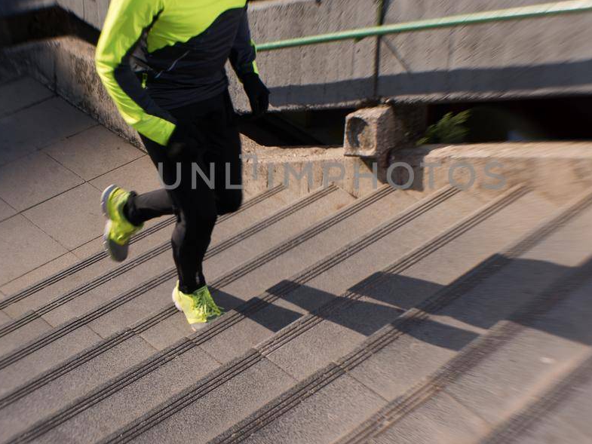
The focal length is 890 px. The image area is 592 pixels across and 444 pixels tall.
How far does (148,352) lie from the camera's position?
13.2 ft

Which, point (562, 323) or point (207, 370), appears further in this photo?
point (207, 370)

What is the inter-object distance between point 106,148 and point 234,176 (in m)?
2.19

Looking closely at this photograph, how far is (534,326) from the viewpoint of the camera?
3192 millimetres

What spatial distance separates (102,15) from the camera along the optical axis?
595 centimetres

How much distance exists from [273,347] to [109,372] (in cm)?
73

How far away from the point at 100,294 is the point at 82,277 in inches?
10.3

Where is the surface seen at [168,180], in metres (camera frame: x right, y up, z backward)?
(-0.53, 0.18, -3.74)

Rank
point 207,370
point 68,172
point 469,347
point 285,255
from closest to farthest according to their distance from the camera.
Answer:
point 469,347 < point 207,370 < point 285,255 < point 68,172

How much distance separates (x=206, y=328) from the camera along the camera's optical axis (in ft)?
13.4

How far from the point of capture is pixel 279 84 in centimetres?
535

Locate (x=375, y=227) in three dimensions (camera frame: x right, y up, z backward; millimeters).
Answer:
(415, -26, -4622)

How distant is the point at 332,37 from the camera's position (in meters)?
4.78

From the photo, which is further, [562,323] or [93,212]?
[93,212]

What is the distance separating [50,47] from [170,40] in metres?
3.19

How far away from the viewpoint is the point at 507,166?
4276mm

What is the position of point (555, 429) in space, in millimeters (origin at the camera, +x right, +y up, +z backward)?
(761, -606, -2604)

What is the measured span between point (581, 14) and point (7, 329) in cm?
302

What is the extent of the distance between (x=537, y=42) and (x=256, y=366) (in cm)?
192

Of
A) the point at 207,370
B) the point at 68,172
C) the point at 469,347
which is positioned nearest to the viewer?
the point at 469,347

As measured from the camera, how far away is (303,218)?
497cm

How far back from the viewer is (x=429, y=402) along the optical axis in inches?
116

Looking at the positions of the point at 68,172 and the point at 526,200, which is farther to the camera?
the point at 68,172
